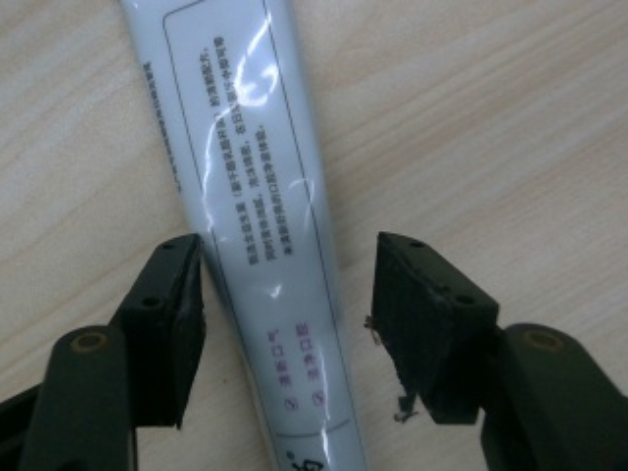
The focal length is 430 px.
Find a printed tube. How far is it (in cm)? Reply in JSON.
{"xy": [261, 185], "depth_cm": 10.2}
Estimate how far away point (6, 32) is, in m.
0.111
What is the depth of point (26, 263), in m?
0.123
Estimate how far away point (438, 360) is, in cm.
7.2
